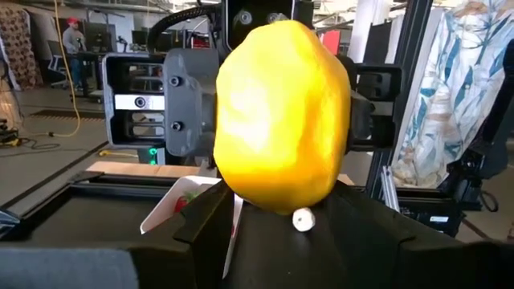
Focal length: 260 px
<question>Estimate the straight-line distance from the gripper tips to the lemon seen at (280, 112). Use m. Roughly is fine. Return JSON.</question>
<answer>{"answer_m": 0.04}</answer>
